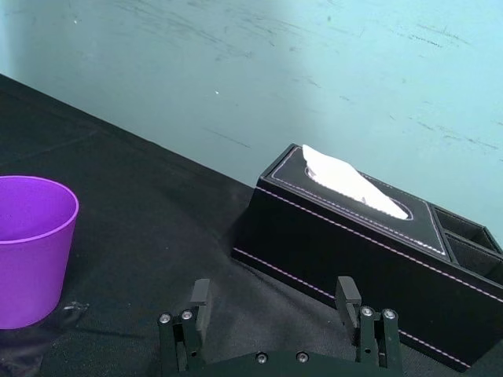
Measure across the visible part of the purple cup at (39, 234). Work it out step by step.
Real size ≈ 9.3 cm
Edge pixels: (39, 177), (39, 320)
Size in pixels = 320 − 177 = 143 px
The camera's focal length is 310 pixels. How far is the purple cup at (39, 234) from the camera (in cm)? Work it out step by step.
Depth = focal length × real size / size in pixels = 310 × 9.3 / 143 = 20.2 cm
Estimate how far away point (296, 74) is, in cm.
61.6
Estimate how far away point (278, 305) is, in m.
0.28
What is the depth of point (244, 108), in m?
0.68
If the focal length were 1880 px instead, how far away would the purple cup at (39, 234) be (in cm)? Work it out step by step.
Depth = focal length × real size / size in pixels = 1880 × 9.3 / 143 = 122.3 cm
